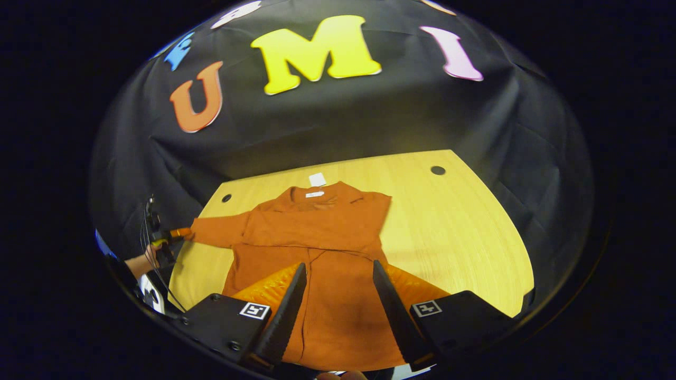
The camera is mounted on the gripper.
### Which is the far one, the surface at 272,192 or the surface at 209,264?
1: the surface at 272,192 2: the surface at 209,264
1: the surface at 272,192

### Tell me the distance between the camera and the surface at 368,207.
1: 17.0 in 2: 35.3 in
1: 17.0 in

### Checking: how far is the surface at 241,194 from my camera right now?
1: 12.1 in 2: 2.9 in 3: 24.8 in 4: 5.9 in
3: 24.8 in

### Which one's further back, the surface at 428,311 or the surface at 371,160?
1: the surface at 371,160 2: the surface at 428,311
1: the surface at 371,160

